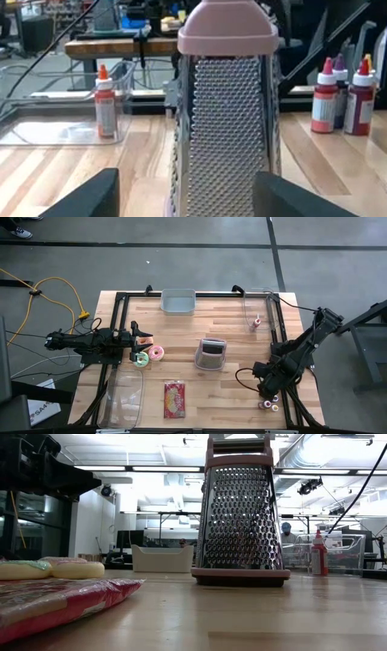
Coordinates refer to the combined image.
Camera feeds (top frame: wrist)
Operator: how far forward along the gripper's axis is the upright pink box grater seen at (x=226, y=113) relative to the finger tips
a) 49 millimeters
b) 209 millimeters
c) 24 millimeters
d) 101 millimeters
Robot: b) 209 millimeters
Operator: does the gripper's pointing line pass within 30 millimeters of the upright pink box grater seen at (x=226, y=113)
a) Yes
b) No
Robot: b) No
